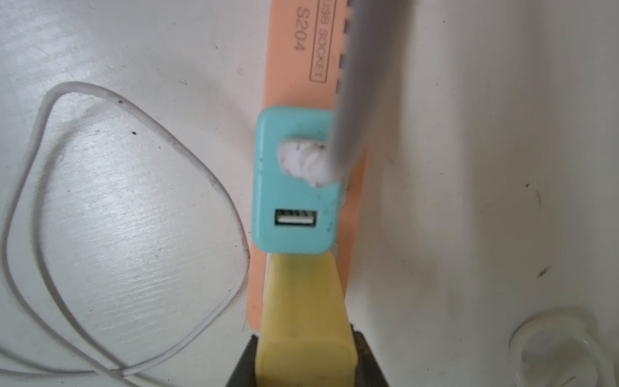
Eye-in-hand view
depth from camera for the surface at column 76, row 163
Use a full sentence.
From the viewpoint of this photo, the surface at column 76, row 163 is 135 mm away.
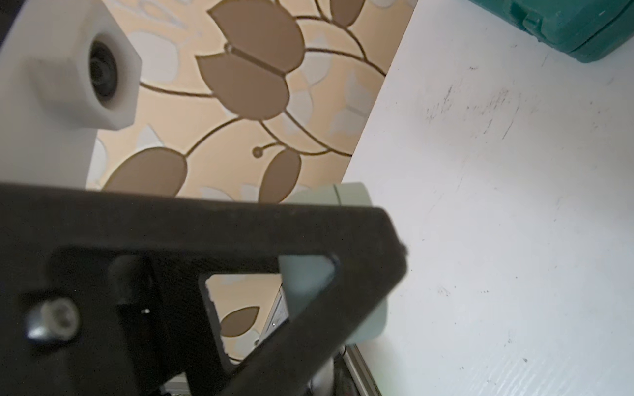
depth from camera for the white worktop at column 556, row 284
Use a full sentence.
From the viewpoint of this photo, the white worktop at column 556, row 284 is 218 mm away.
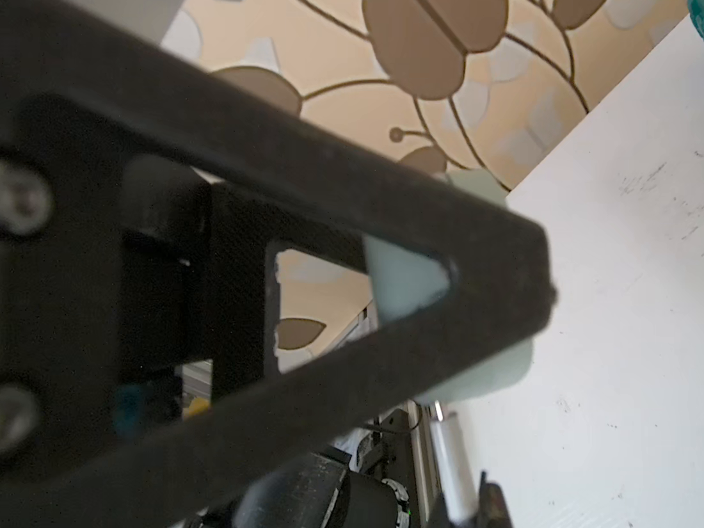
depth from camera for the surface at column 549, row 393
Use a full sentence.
From the viewpoint of this photo, the surface at column 549, row 393 is 295 mm away.
